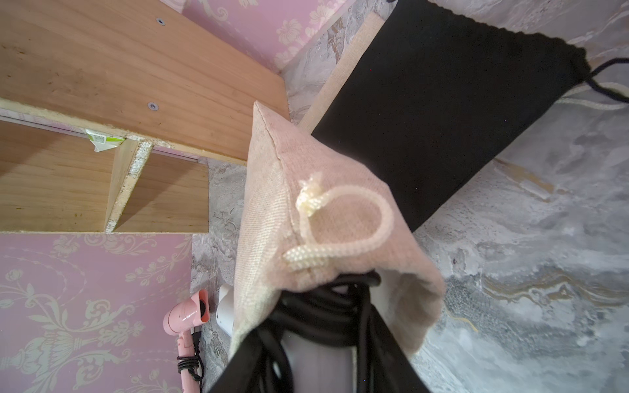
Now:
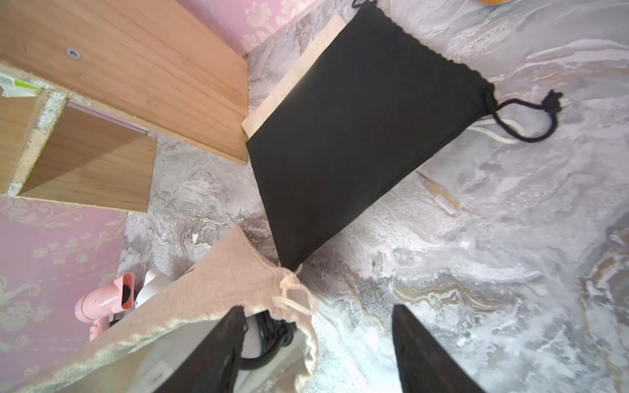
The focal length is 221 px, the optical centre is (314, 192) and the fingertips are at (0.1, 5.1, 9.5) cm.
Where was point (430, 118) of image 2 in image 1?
[505, 99]
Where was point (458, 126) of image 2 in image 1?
[544, 102]
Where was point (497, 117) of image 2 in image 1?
[593, 83]
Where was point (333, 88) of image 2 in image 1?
[381, 87]
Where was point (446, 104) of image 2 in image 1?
[524, 80]
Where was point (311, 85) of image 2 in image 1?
[357, 89]
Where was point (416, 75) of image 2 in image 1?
[478, 56]
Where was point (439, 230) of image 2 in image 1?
[531, 218]
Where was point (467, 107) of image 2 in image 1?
[554, 79]
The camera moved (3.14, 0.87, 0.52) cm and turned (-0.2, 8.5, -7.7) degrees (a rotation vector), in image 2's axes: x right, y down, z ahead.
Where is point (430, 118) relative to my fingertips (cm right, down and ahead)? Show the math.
In image 1: (505, 99)
Lens distortion: small
Corrected for the turn = (505, 99) rotated by (0.2, -8.5, 7.7) degrees = (463, 130)
Parallax in x = 463 - 430 = 33 px
Pixels from centre = 463 - 314 = 149 px
Depth = (focal length * move right - pixels from centre * move ahead) / parallax = (221 * 3.14 - 149 * 0.52) / 33 = (693.94 - 77.48) / 33 = 616.46 / 33 = 18.7 cm
Right of the camera: about 9.8 cm
Down from the camera: about -5.9 cm
From the fingertips = (right, down, depth) - fingertips = (9.8, -5.9, 18.7) - (0.1, 5.1, 9.5) = (9.7, -11.0, 9.2) cm
Would the fingertips close on that exact spot? no
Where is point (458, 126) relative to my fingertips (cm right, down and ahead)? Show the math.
In image 1: (544, 102)
Lens distortion: small
Corrected for the turn = (544, 102) rotated by (0.2, -8.5, 7.7) degrees = (493, 138)
Parallax in x = 493 - 458 = 35 px
Pixels from centre = 493 - 314 = 179 px
Depth = (focal length * move right - pixels from centre * move ahead) / parallax = (221 * 3.14 - 179 * 0.52) / 35 = (693.94 - 93.08) / 35 = 600.86 / 35 = 17.2 cm
Right of the camera: about 11.2 cm
Down from the camera: about -4.8 cm
From the fingertips = (right, down, depth) - fingertips = (11.2, -4.8, 17.2) - (0.1, 5.1, 9.5) = (11.1, -9.9, 7.7) cm
Would the fingertips close on that exact spot? no
